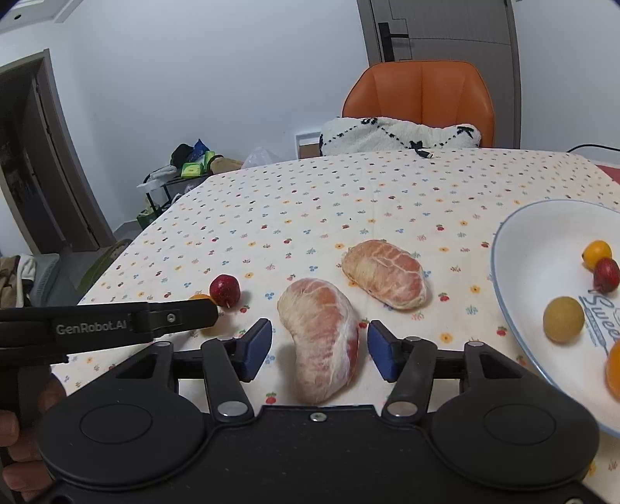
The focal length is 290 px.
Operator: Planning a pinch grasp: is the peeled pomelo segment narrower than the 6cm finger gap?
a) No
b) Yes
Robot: b)
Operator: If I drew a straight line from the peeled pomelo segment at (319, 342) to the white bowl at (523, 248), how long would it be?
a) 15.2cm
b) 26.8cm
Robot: a)
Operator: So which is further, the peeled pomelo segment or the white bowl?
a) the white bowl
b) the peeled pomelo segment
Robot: a)
